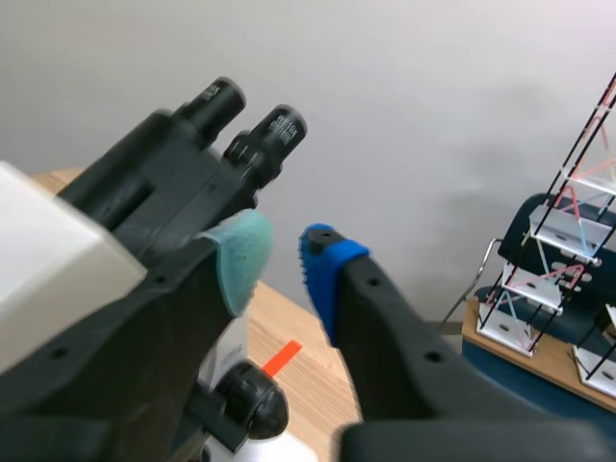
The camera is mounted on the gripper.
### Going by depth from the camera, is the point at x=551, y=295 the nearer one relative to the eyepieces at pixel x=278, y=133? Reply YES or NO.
NO

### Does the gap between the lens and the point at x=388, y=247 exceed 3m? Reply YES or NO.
NO

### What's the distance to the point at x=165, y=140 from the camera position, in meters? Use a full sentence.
The range from the camera to the point at x=165, y=140 is 0.200m.

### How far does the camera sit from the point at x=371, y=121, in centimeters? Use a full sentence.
From where the picture was taken, the point at x=371, y=121 is about 108.9cm away.

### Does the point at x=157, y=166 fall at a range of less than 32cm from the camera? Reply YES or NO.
YES

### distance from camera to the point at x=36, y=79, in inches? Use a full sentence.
The distance from the camera to the point at x=36, y=79 is 36.7in.

